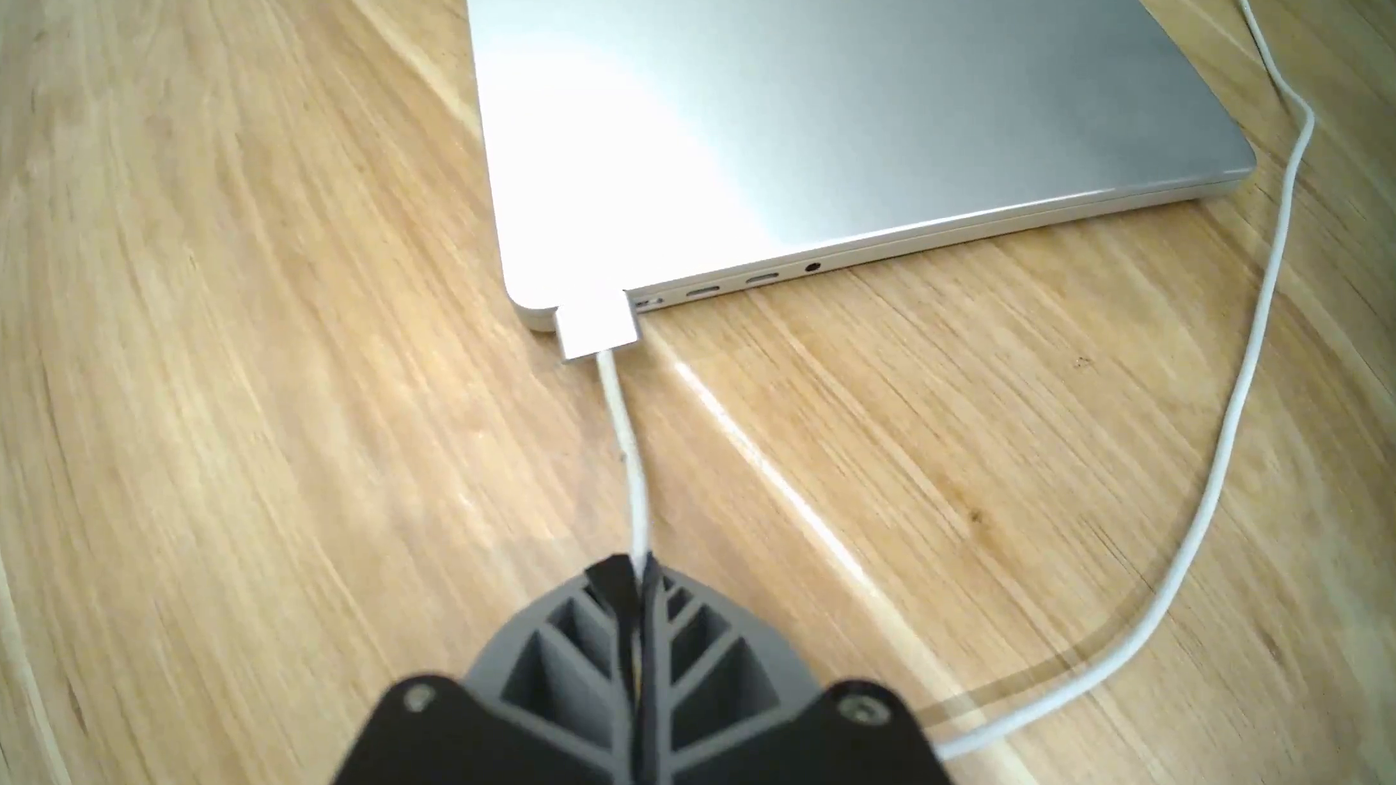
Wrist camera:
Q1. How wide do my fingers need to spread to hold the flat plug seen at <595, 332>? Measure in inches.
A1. About 0.7 in.

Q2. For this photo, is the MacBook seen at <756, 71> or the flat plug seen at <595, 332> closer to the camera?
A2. The nearer one is the flat plug.

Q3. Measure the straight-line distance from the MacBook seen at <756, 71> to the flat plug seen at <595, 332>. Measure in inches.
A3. Approximately 3.6 in.

